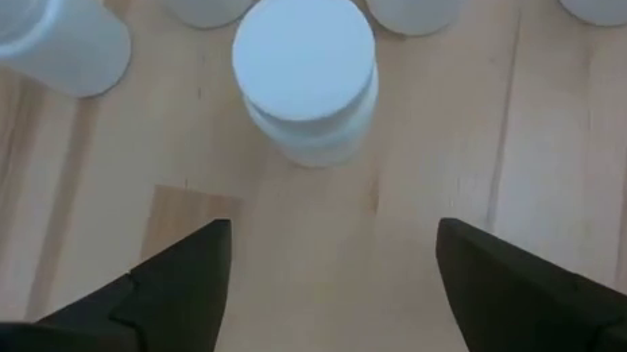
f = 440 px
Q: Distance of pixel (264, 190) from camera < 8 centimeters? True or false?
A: false
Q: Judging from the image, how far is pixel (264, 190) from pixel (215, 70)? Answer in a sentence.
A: distance from pixel (264, 190) to pixel (215, 70) is roughly 56 millimeters
